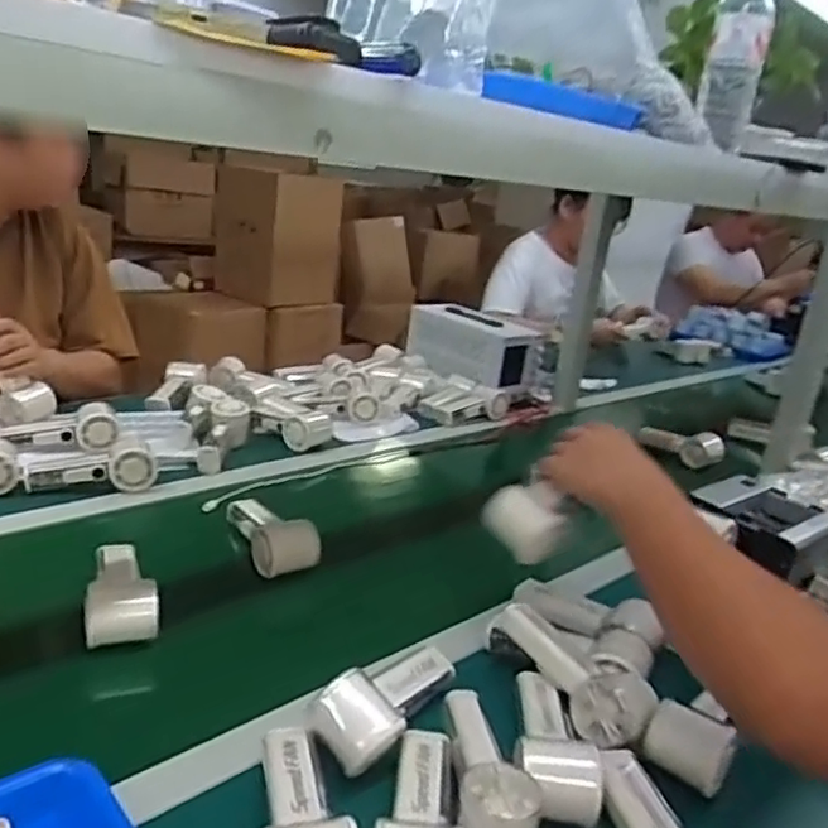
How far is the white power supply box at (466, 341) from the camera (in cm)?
157.5
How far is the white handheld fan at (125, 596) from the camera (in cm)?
73.7
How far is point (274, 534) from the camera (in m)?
0.848
